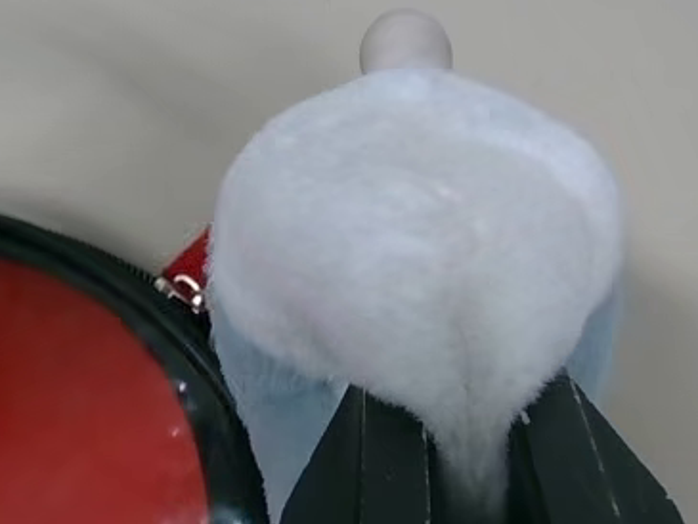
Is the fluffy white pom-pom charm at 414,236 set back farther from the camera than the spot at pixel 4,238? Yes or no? No
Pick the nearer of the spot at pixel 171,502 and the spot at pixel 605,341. The spot at pixel 605,341
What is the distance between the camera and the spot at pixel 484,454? 6.9 centimeters
